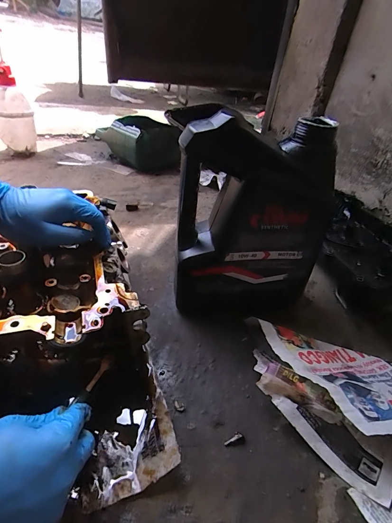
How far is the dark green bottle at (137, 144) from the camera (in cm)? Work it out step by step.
Edges: (95, 131), (180, 158)
True span ≈ 29.6 cm
Span in pixels = √((180 - 95)² + (158 - 131)²) = 89 px
Focal length ≈ 300 px
Depth = focal length · true span / span in pixels = 300 · 29.6 / 89 = 99.8 cm
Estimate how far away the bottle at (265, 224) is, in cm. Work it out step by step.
Edges: (230, 108), (230, 300)
True span ≈ 26.9 cm
Span in pixels = 300 - 108 = 192 px
Depth = focal length · true span / span in pixels = 300 · 26.9 / 192 = 42.0 cm
